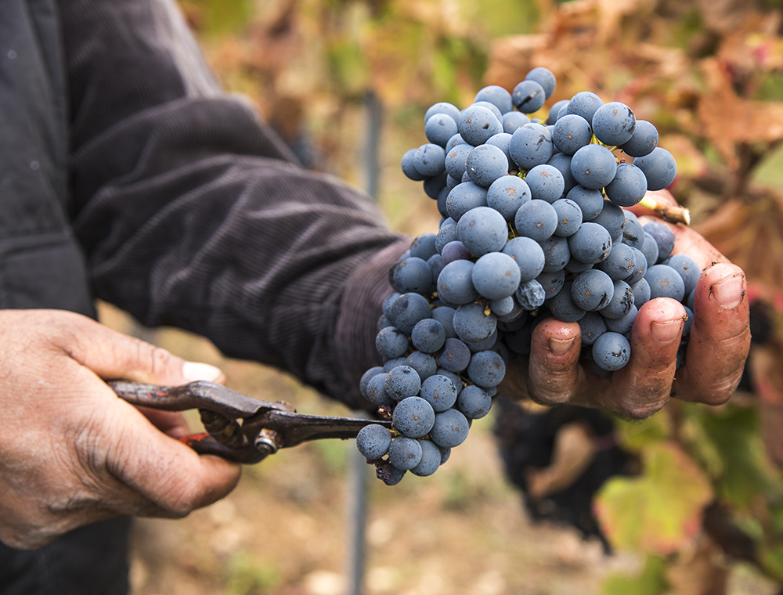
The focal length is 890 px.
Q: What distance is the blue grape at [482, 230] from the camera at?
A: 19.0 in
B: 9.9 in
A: B
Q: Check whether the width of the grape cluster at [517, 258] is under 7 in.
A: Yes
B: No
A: A
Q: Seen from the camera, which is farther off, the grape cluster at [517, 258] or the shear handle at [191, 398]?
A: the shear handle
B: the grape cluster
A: A
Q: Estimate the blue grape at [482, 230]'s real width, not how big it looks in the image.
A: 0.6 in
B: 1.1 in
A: A
